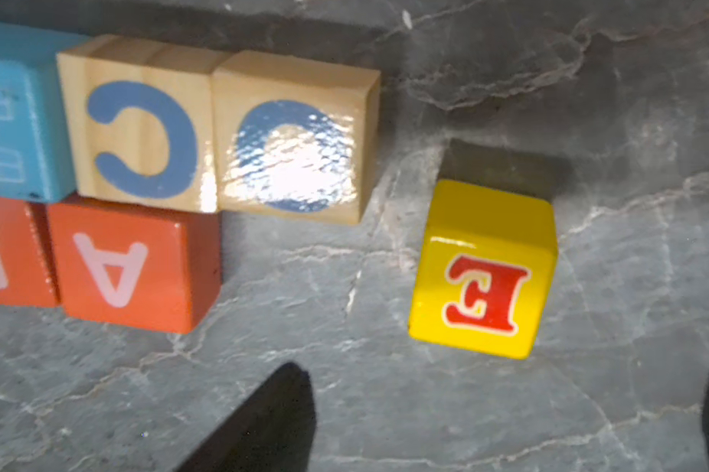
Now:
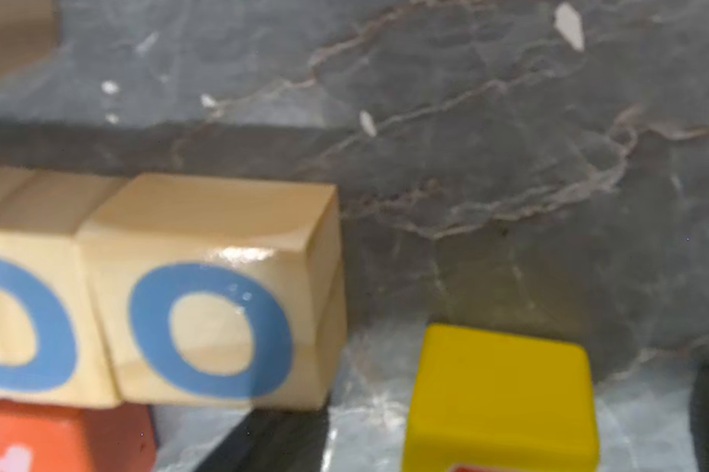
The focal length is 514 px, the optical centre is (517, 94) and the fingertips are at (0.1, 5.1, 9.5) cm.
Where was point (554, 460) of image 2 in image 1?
[526, 255]
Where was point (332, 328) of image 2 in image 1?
[370, 173]
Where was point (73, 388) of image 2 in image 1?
[187, 197]
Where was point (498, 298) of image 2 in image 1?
[489, 161]
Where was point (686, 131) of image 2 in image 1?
[624, 36]
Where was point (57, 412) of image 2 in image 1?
[172, 216]
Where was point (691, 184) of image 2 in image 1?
[627, 76]
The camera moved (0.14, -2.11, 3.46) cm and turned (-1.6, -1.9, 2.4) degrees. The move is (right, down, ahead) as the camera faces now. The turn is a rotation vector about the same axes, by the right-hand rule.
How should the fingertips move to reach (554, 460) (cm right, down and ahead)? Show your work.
Same point in image 1: (526, 255)
Lens distortion: small
Without the rotation = (526, 255) rotated by (1.6, 1.9, -2.4) degrees = (549, 239)
Shift in y = 239 - 460 = -221 px
Pixels from centre = 239 - 94 = 145 px
Depth = (focal length * move down - pixels from centre * move ahead) / shift = (514 * (-2.11) - 145 * 3.46) / (-221) = (-1084.54 - 501.7) / (-221) = -1586.24 / (-221) = 7.2 cm
Right of the camera ~ 0.5 cm
Down from the camera ~ 4.8 cm
From the fingertips = (right, down, depth) - fingertips = (0.5, 4.8, 7.2) - (0.1, 5.1, 9.5) = (0.4, -0.3, -2.3) cm
Would the fingertips close on that exact spot? maybe
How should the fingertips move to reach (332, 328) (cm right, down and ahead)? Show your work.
Same point in image 1: (370, 173)
Lens distortion: small
Without the rotation = (370, 173) rotated by (1.6, 1.9, -2.4) degrees = (392, 163)
Shift in y = 163 - 328 = -165 px
Pixels from centre = 163 - 94 = 69 px
Depth = (focal length * move down - pixels from centre * move ahead) / shift = (514 * (-2.11) - 69 * 3.46) / (-165) = (-1084.54 - 238.74) / (-165) = -1323.28 / (-165) = 8.0 cm
Right of the camera ~ -2.9 cm
Down from the camera ~ 3.4 cm
From the fingertips = (right, down, depth) - fingertips = (-2.9, 3.4, 8.0) - (0.1, 5.1, 9.5) = (-3.0, -1.7, -1.5) cm
Would the fingertips close on that exact spot? no
